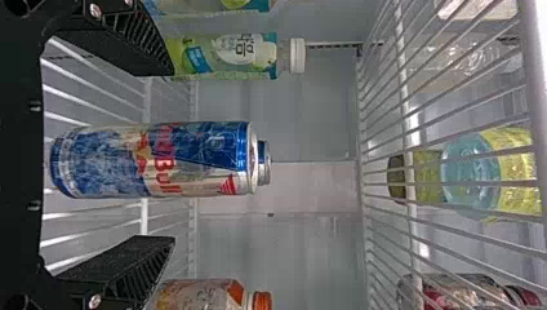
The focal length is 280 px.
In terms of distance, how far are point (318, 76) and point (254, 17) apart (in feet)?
0.488

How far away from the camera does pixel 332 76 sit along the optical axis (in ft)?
1.568

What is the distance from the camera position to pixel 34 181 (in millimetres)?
82

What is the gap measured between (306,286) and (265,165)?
0.821ft

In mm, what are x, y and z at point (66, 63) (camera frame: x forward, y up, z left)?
(499, 161, 380)

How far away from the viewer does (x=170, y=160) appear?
0.562 feet

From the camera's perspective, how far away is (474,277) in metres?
0.294

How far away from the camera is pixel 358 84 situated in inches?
18.01

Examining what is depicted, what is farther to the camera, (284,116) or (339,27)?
(284,116)

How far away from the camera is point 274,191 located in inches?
18.06

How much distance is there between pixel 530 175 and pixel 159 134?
23.0cm

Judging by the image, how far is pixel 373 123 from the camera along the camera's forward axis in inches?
15.01

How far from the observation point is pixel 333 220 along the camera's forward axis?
45.5cm

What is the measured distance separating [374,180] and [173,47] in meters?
0.328

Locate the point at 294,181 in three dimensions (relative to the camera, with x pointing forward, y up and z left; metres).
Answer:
(0.459, -0.045, -0.028)

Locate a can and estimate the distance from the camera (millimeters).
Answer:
[155,159], 172 millimeters

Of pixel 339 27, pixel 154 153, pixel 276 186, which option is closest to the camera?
pixel 154 153

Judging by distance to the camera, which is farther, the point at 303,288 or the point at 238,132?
the point at 303,288
